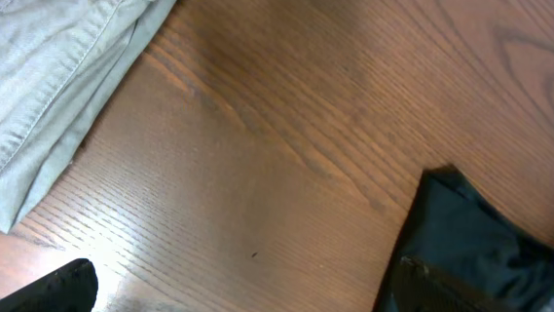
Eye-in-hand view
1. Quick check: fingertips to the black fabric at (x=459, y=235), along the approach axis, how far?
227 mm
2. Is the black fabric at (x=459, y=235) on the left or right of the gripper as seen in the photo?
right
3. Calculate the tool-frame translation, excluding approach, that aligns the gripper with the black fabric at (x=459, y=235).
254 mm right, then 170 mm down
